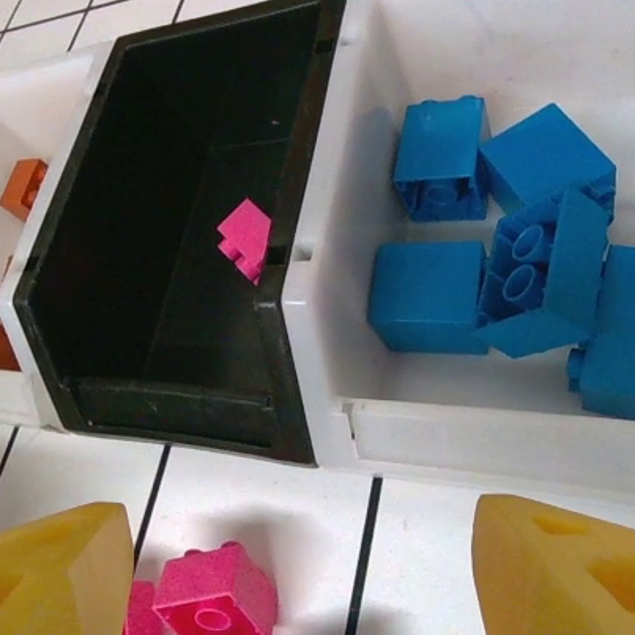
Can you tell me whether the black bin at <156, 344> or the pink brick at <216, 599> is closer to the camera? the pink brick
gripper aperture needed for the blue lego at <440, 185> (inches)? 1.2 inches
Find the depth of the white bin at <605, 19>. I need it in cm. 21.5 centimeters
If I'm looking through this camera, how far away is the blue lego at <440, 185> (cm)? 24.5 centimeters
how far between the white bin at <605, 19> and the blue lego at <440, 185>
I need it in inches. 3.1 inches
